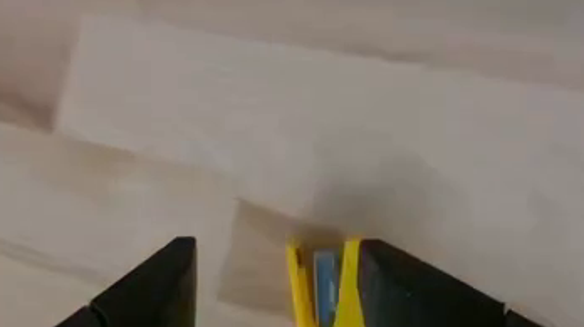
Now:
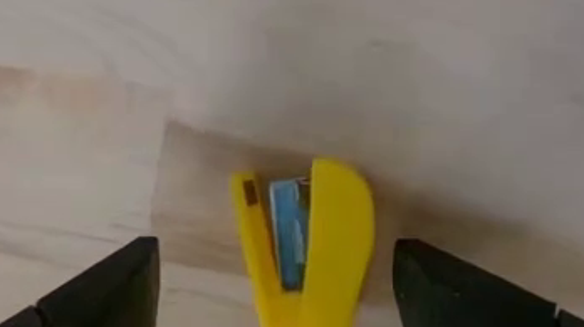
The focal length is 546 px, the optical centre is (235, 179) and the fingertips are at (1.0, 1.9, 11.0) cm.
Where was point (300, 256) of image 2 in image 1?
[333, 306]
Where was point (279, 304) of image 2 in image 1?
out of view
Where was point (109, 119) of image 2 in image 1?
[198, 196]
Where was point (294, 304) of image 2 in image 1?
out of view
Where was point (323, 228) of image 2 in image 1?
[349, 285]
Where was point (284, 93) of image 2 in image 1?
[329, 188]
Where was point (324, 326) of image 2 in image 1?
out of view
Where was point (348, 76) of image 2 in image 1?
[376, 180]
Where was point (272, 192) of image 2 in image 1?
[315, 259]
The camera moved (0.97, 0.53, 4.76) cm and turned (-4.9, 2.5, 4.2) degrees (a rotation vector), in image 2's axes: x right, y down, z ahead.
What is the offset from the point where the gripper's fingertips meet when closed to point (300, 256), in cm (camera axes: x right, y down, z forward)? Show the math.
Match in image 1: (333, 306)
Lens distortion: small
Without the rotation = (333, 306) rotated by (4.9, -2.5, -4.2) degrees = (314, 251)
Disparity in x = 314 - 300 = 14 px
Pixels from centre = 314 - 235 = 79 px
Depth = (focal length * move right - pixels from centre * move ahead) / disparity = (546 * 0.97 - 79 * 4.76) / 14 = (529.62 - 376.04) / 14 = 153.58 / 14 = 11.0 cm
Right of the camera = (x - centre x) * depth / focal length = (300 - 235) * 11.0 / 546 = 1.3 cm
Down from the camera = (y - centre y) * depth / focal length = (256 - 179) * 11.0 / 546 = 1.6 cm
From the fingertips = (right, down, depth) - fingertips = (1.3, 1.6, 11.0) - (1.0, 1.9, 11.0) = (0.3, -0.3, 0.0) cm
Would closing now pinch that exact spot? yes
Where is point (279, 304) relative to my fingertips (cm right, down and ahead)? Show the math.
Match in image 1: out of view, so can't triangulate
Depth by eye ≈ 10.3 cm
Right of the camera = (x - centre x) * depth / focal length = (279 - 235) * 10.3 / 546 = 0.8 cm
Down from the camera = (y - centre y) * depth / focal length = (304 - 179) * 10.3 / 546 = 2.4 cm
From the fingertips = (right, down, depth) - fingertips = (0.8, 2.4, 10.3) - (1.0, 1.9, 11.0) = (-0.2, 0.5, -0.7) cm
Would closing now pinch that exact spot? yes
